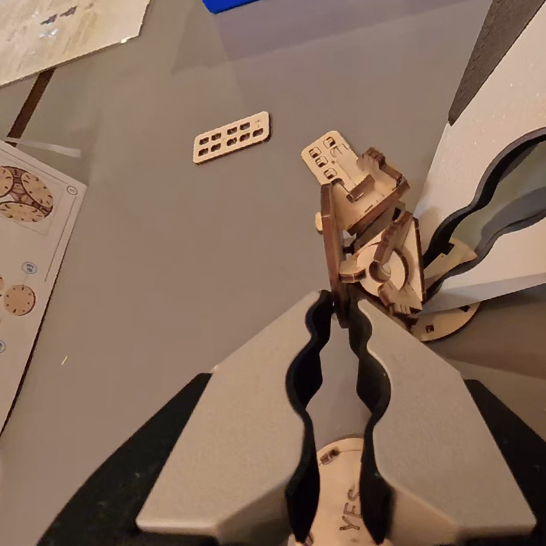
**Question:** Measure the straight-line distance from the spot at pixel column 487, row 198 to the spot at pixel column 506, row 90. I need it in millimetres.
**Answer:** Approximately 32 millimeters.

**Question:** How far away from the viewer does the spot at pixel column 506, row 90 sit? I need it in millimetres.
**Answer:** Approximately 118 millimeters.

**Question:** Compute the norm of the vector from the spot at pixel column 52, row 252 to the spot at pixel column 503, row 309. I need it in millimetres.
**Answer:** Approximately 278 millimeters.

**Question:** How much more remote from the camera is the spot at pixel column 476, row 26 than the spot at pixel column 473, row 232? I need it in millimetres.
**Answer:** Approximately 65 millimeters.

**Question:** How far is the spot at pixel column 487, row 198 from where the picture was taken? I need it in millimetres.
**Answer:** Approximately 134 millimeters.

